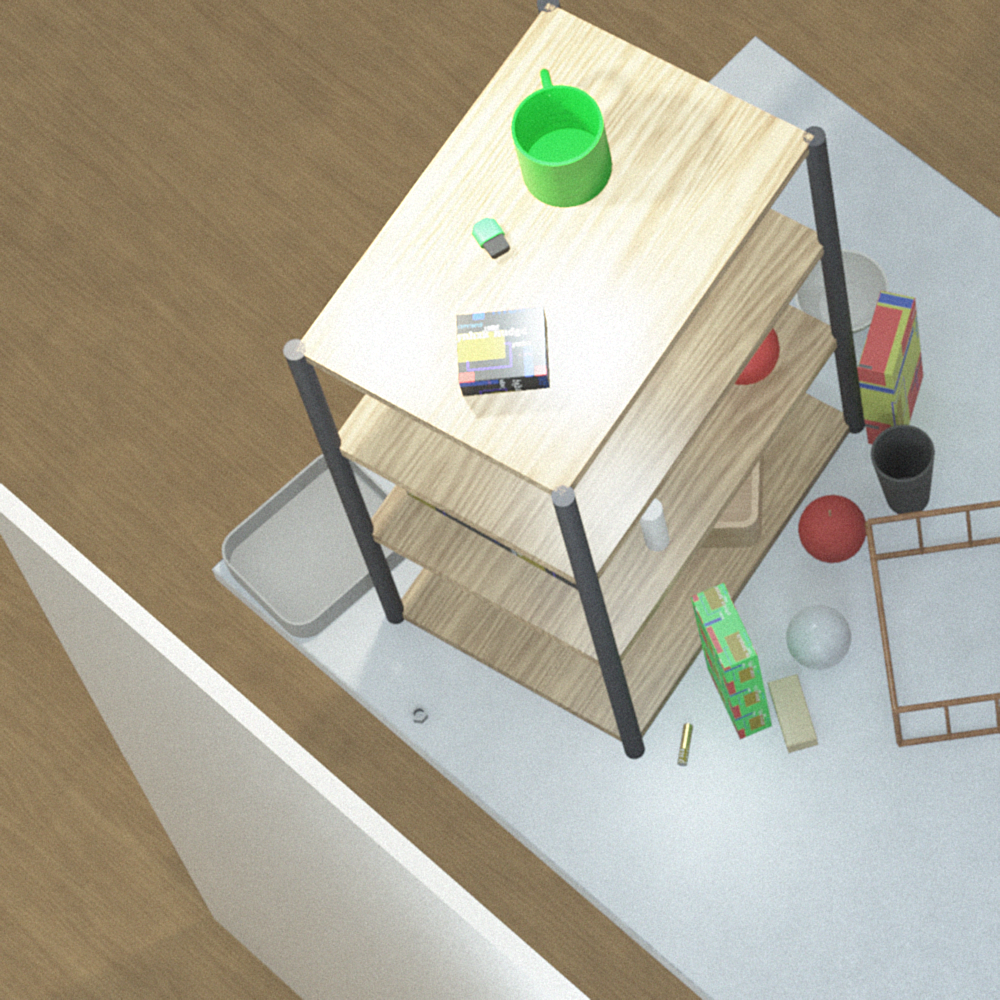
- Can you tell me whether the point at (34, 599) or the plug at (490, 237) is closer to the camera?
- The plug at (490, 237)
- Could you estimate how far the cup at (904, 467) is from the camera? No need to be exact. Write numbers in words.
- Four hundred sixty-one centimetres
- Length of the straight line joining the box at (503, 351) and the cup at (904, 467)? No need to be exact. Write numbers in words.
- Seventy-one centimetres
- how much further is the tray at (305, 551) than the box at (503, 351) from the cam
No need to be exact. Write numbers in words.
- Sixty-four centimetres
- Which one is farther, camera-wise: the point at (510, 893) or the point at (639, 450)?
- The point at (510, 893)
